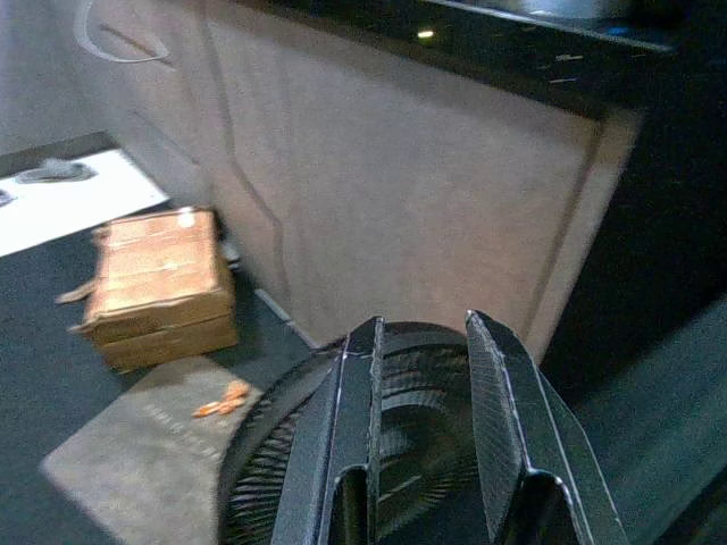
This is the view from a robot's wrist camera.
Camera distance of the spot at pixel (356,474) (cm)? Roughly 6.6 cm from the viewpoint.
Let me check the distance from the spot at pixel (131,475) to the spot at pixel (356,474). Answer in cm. I'd say 99.8 cm.
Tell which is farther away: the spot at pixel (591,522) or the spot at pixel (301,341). The farther one is the spot at pixel (301,341).
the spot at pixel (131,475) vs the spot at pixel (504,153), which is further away I think the spot at pixel (131,475).
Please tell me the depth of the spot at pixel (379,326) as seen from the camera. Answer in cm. The spot at pixel (379,326) sits about 10.4 cm away.
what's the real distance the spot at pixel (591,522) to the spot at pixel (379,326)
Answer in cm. My estimate is 5.4 cm.
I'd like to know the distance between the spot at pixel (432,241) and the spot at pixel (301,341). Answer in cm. About 61.2 cm.
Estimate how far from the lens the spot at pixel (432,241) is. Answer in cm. About 60.9 cm from the camera.
